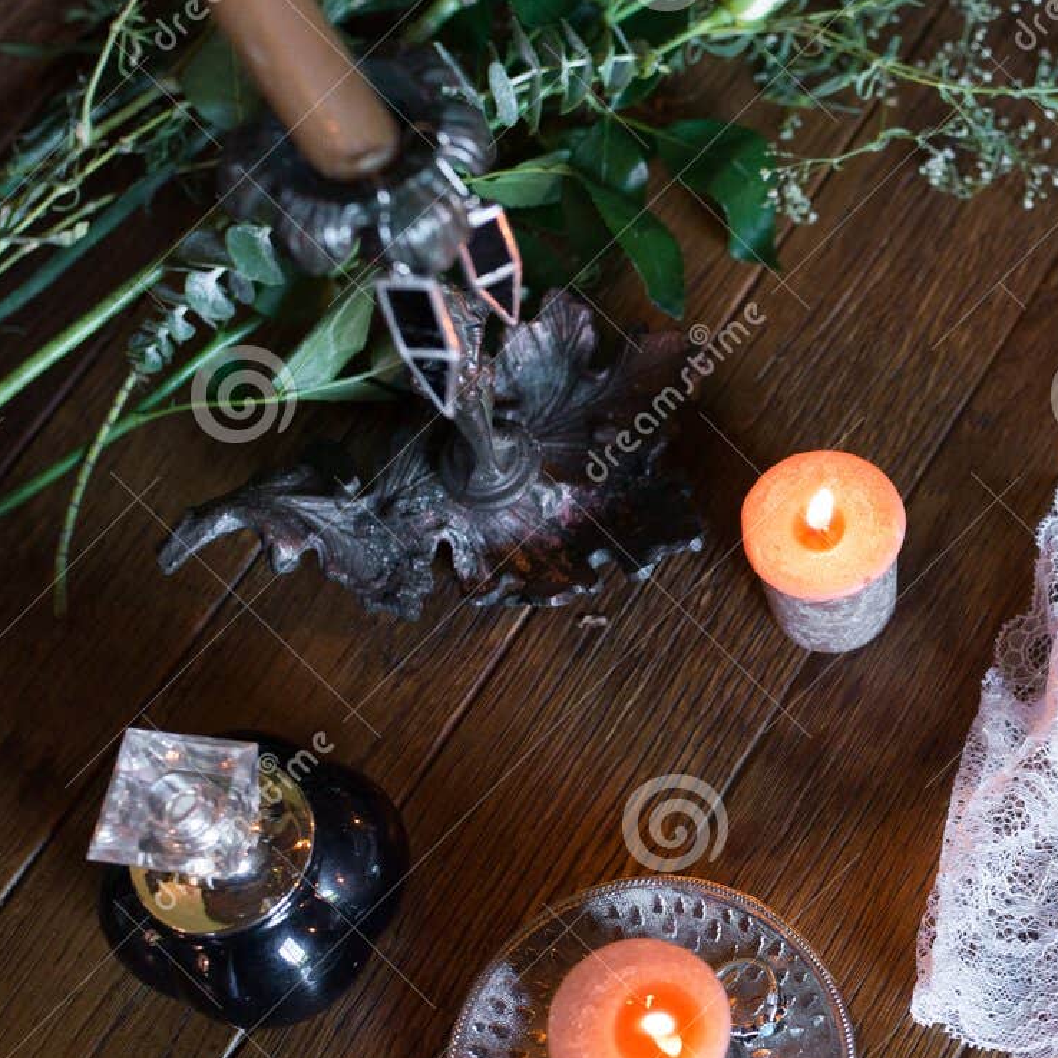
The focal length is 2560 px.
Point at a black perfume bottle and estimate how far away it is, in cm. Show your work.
Pixel: (244, 872)
Endpoints: (102, 803), (373, 935)
Span in the image = √((373 − 102)² + (935 − 803)²) = 301 px
Actual span ≈ 8.1 cm
Depth = focal length × actual span ÷ span in the image = 2560 × 8.1 ÷ 301 = 68.9 cm
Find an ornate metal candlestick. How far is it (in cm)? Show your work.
Pixel: (489, 472)
Endpoints: (168, 569), (678, 399)
Span in the image = √((678 − 168)² + (569 − 399)²) = 538 px
Actual span ≈ 15.6 cm
Depth = focal length × actual span ÷ span in the image = 2560 × 15.6 ÷ 538 = 74.2 cm
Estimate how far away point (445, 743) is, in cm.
75.5
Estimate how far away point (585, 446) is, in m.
0.76
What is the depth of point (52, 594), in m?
0.77
